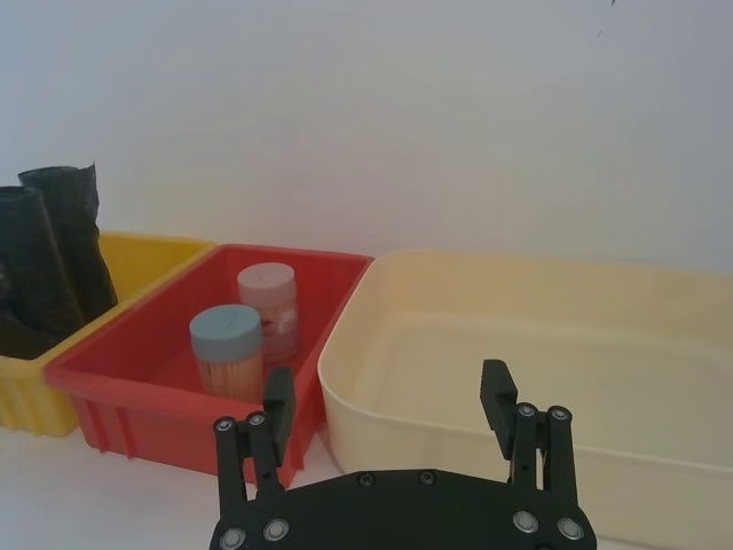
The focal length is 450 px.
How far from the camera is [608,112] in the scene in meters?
0.443

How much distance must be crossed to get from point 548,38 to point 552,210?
0.170 m

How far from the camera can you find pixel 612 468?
22.1 centimetres

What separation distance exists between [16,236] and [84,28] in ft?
0.980

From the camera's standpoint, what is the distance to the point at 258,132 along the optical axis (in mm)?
517

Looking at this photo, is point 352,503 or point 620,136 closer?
point 352,503

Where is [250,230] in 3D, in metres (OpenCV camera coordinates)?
(-0.147, -0.055, 0.571)

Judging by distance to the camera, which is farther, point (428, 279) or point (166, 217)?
point (166, 217)

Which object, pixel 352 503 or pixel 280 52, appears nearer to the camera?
pixel 352 503

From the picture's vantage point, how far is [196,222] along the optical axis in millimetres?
581

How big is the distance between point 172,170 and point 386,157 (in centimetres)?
26.8

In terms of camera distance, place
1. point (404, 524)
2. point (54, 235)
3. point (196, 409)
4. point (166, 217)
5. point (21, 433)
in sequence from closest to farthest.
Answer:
1. point (404, 524)
2. point (196, 409)
3. point (21, 433)
4. point (54, 235)
5. point (166, 217)

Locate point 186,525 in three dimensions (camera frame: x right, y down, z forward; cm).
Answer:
(-11.0, 15.3, 27.3)

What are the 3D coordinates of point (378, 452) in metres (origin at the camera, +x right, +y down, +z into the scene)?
(0.007, 0.101, 0.257)

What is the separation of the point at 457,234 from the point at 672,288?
0.723 feet

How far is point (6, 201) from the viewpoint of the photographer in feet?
1.112

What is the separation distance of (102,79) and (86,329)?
0.345 metres

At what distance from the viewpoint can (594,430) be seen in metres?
0.345

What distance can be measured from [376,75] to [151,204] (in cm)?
33.2

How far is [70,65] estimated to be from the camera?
0.529 m

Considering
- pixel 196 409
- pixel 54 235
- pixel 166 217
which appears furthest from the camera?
pixel 166 217

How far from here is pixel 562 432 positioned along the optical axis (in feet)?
0.451

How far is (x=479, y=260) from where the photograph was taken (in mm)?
463
